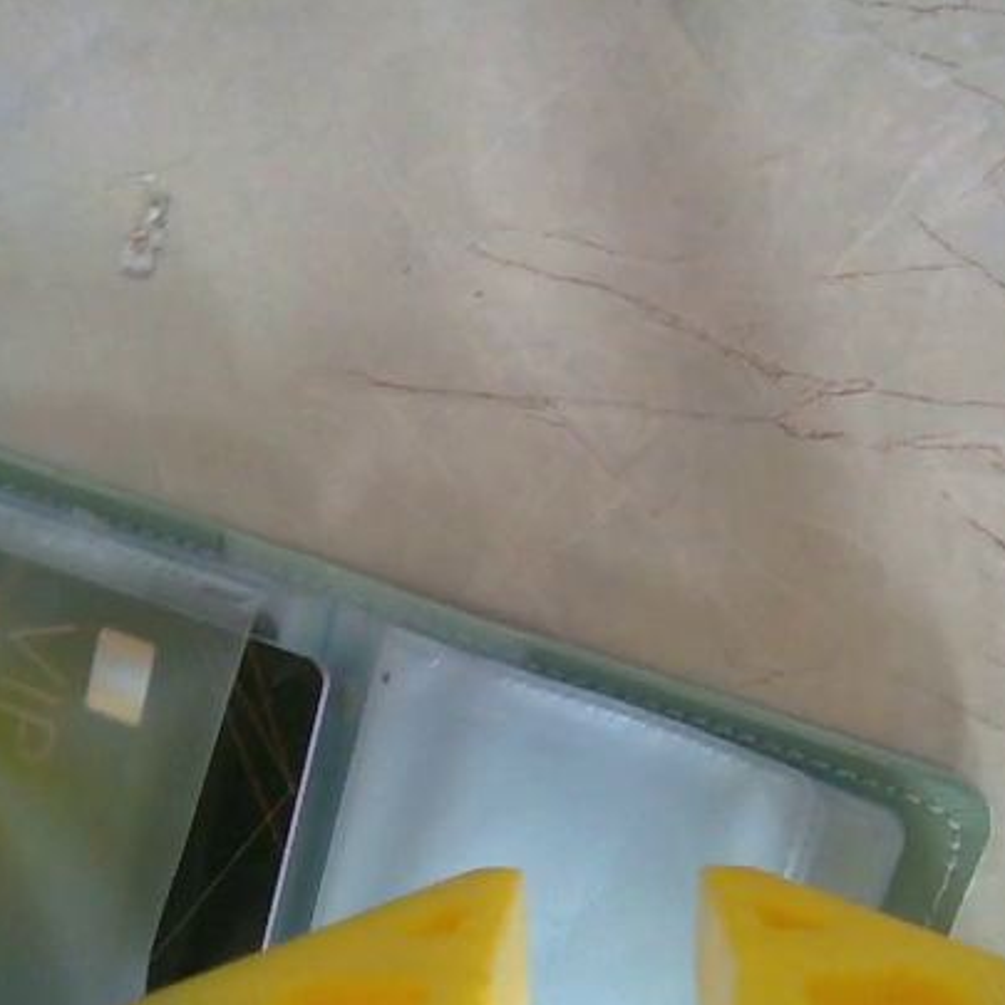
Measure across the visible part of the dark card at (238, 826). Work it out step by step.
True span ~ 1.3 cm
Endpoints: (196, 813), (288, 842)
Span in the image = sqrt((288 - 196)**2 + (842 - 813)**2) = 96 px
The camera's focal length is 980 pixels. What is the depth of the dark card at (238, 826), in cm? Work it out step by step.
Depth = focal length * true span / span in the image = 980 * 1.3 / 96 = 13.3 cm
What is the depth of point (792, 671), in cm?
11.7
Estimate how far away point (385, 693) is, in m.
0.119
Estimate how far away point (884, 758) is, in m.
0.116
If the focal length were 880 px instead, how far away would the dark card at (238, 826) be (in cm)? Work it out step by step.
Depth = focal length * true span / span in the image = 880 * 1.3 / 96 = 11.9 cm
